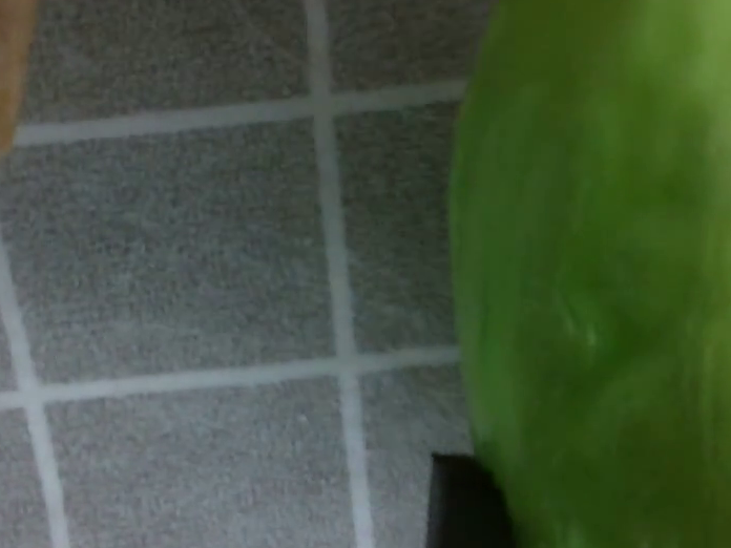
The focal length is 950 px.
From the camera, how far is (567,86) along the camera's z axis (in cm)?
9.1

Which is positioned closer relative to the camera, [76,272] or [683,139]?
[683,139]

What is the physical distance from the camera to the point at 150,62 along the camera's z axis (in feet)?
0.428

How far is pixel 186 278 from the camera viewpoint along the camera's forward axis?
0.140 meters

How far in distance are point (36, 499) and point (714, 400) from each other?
0.106 m

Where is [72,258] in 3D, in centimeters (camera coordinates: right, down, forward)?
(-4.3, -0.2, 13.8)

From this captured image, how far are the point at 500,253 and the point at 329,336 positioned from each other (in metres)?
0.051

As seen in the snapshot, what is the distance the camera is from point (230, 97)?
13.3 cm

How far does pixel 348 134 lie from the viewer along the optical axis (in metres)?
0.135

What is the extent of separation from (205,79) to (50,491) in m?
0.069

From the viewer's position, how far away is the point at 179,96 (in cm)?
13.2

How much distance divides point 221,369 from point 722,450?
78mm

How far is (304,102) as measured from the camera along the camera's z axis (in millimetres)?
134

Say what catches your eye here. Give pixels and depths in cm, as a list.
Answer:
- gourd (691, 216): 8.7 cm

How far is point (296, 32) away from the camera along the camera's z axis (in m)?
0.131

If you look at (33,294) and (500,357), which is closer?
(500,357)

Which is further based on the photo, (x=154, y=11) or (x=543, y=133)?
(x=154, y=11)

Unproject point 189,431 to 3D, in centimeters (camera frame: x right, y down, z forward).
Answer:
(-2.8, 2.5, 14.7)
